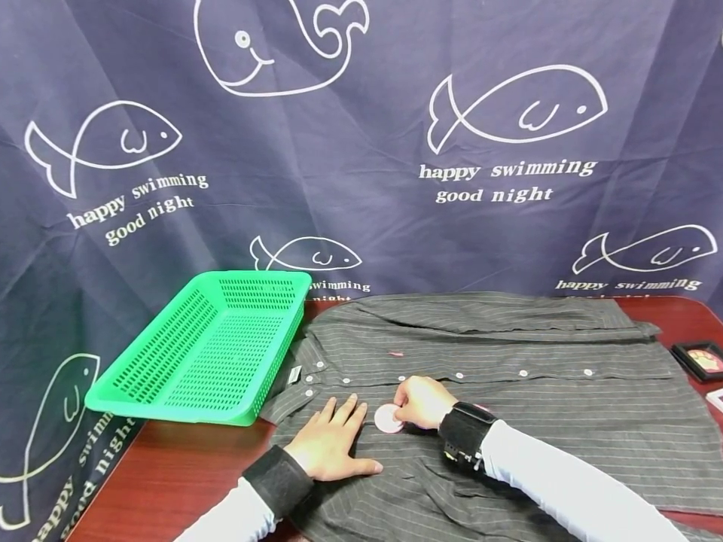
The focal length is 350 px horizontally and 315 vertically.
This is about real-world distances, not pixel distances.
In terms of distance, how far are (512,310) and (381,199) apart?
0.354 meters

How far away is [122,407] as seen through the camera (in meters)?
0.559

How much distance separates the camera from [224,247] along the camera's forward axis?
74.5 centimetres

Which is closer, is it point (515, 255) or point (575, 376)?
point (575, 376)

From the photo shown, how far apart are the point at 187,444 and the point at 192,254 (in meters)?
0.396

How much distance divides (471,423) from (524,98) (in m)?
0.468

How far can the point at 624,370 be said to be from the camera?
21.76 inches

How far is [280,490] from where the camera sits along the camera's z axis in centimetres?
39.7

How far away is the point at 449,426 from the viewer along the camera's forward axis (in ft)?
1.388

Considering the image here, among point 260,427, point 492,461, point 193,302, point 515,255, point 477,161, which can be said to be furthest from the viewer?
point 193,302

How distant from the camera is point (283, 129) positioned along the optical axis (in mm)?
541

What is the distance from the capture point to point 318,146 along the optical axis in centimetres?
55.4

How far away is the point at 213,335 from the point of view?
76.0 cm

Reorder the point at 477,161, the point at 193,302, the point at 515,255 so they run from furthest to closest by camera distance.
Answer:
the point at 193,302
the point at 515,255
the point at 477,161

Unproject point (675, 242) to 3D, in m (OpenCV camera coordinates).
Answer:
(0.540, -0.056, 0.584)

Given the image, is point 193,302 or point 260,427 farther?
point 193,302

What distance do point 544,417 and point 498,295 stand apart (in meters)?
0.278

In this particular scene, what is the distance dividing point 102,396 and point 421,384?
1.575 feet

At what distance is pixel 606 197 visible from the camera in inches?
21.02

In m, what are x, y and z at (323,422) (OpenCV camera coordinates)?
(-0.055, 0.244, 0.516)

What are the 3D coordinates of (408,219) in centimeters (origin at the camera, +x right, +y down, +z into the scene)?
(8.4, -10.3, 63.1)

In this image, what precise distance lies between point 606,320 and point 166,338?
80.5cm

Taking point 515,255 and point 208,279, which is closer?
point 515,255
